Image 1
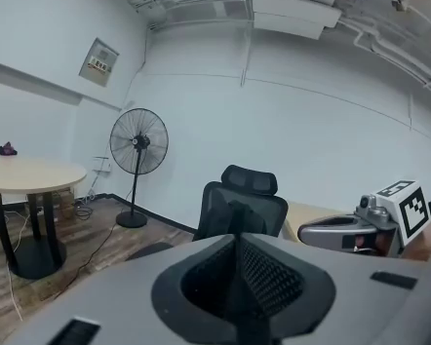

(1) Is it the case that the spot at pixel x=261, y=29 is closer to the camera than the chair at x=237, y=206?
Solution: Nope
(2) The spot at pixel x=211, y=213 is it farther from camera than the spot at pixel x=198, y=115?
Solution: Nope
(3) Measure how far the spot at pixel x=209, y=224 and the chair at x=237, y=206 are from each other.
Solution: 0.14 meters
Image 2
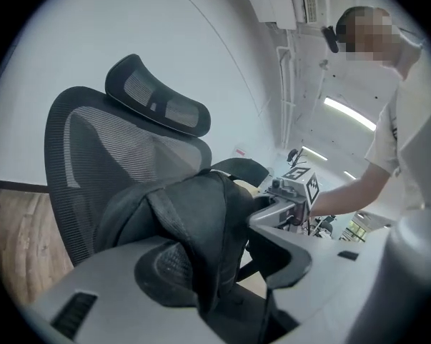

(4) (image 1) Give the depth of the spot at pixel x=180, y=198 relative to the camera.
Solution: 1.94 meters
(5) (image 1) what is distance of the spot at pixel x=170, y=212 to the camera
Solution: 2.01 meters
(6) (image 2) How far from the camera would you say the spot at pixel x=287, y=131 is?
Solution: 3.29 meters
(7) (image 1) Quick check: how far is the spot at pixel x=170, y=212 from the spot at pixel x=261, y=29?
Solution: 2.95 meters
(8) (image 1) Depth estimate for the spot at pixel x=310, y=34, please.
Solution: 1.14 meters
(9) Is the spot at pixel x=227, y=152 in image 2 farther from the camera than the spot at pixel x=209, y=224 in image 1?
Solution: Yep
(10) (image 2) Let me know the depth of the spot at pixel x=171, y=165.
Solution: 0.35 meters
